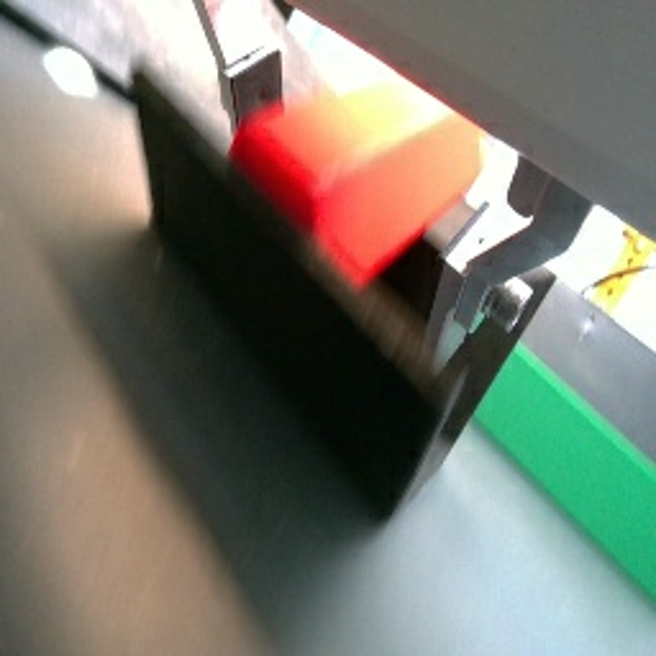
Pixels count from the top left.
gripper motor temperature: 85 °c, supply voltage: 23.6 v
Question: Camera-to-spot at <270, 321> range, in cm? Roughly is fine.
Answer: 11 cm

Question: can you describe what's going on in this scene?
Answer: a gripper with metal jaws is positioned over a dark, box-like object with an open top, and a bright red-orange block is between the jaws. the box sits on a smooth grey surface, with a long green strip off to the right. the background near the top is very bright.

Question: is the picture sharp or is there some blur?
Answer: noticeably blurry, with motion blur

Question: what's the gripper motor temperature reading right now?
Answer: the gripper motor is at 85 °c.

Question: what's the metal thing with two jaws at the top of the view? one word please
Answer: gripper

Question: Measure the straight-line distance from the spot at <270, 321> to the surface at <147, 362>. Use cm. Roughly is fine.
Answer: 3 cm

